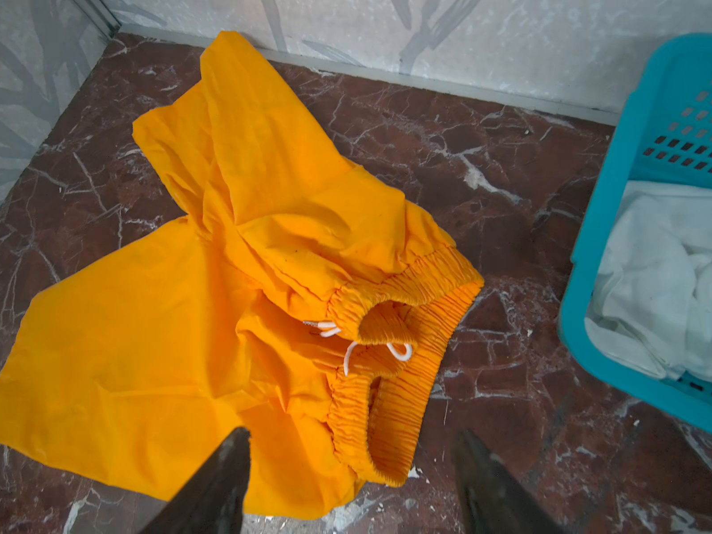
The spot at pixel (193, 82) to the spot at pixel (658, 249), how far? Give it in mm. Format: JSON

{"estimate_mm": 611}

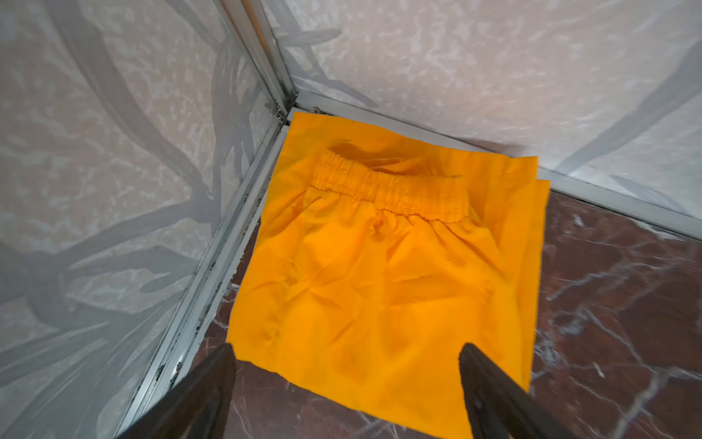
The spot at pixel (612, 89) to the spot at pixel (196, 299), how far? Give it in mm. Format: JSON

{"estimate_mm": 494}

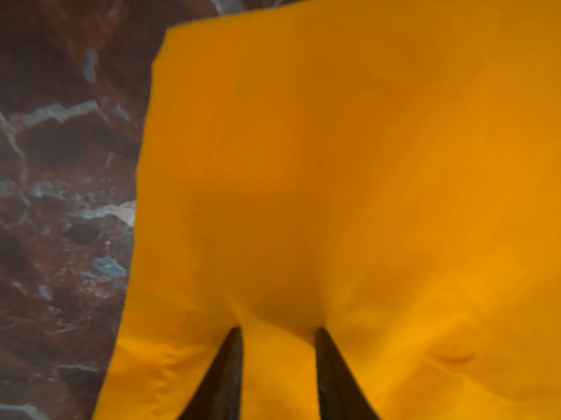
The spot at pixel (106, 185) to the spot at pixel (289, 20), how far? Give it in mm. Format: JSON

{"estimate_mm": 78}

